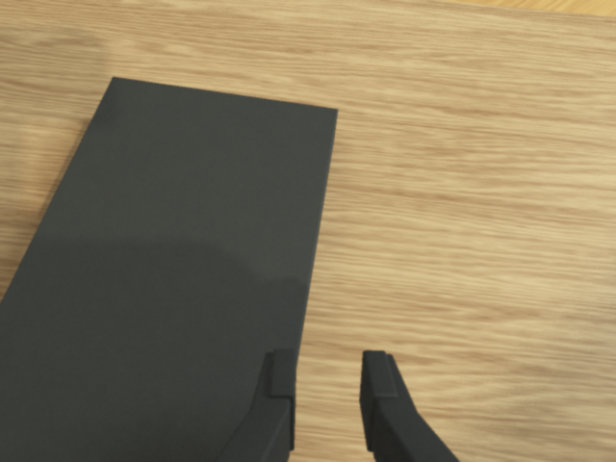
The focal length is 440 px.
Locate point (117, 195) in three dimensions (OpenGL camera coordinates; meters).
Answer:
(-0.082, 0.015, -0.190)

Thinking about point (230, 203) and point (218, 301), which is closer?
point (218, 301)

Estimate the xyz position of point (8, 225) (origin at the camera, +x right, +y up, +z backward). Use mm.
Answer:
(-143, 3, -210)

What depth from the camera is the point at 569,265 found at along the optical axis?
0.690 ft

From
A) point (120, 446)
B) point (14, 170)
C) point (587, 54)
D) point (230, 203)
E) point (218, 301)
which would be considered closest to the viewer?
point (120, 446)

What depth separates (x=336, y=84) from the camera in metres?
0.26

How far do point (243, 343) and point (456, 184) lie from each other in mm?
138

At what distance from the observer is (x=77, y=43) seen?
0.27 m

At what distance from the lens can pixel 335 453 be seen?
0.17m

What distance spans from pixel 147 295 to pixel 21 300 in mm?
47

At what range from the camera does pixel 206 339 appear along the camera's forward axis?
0.537 feet

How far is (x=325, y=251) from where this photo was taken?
0.687 feet

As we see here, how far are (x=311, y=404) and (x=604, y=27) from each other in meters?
0.30

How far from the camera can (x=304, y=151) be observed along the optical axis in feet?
0.67

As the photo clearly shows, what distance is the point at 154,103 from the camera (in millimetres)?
214

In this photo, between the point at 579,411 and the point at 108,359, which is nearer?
the point at 108,359

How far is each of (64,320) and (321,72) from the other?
18.9 cm
